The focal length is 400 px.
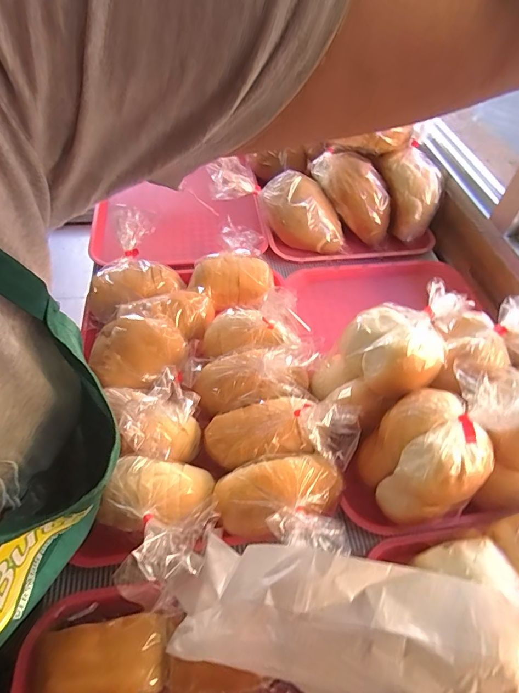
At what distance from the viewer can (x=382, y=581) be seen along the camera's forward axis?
28.5 cm

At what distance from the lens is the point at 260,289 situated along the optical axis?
1.897 ft

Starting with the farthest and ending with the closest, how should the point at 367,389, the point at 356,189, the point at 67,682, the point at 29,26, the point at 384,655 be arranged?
1. the point at 356,189
2. the point at 367,389
3. the point at 67,682
4. the point at 384,655
5. the point at 29,26

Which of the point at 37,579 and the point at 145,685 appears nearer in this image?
the point at 37,579

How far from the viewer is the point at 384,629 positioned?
10.58 inches

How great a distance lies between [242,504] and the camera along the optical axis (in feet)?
1.21

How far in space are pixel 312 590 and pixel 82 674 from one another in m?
0.21

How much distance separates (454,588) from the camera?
285 millimetres

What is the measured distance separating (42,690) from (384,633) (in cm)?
27.7

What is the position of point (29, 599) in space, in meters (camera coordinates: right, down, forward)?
(-0.148, 0.163, 0.256)

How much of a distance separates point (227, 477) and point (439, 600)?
0.20 metres

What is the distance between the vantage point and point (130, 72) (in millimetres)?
146

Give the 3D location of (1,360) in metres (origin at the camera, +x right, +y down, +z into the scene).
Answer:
(-0.130, 0.007, 0.199)

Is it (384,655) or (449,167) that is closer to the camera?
(384,655)

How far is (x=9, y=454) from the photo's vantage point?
218 millimetres

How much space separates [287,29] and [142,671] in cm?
43.5

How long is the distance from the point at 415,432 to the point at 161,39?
0.34 metres

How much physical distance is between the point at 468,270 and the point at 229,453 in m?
0.54

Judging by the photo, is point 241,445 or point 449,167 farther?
point 449,167

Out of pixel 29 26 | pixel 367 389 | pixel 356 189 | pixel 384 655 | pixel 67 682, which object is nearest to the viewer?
pixel 29 26

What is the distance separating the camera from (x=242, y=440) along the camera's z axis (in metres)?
0.41

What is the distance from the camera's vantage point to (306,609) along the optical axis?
27.8cm

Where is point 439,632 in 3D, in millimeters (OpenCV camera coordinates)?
(123, 195, 270)
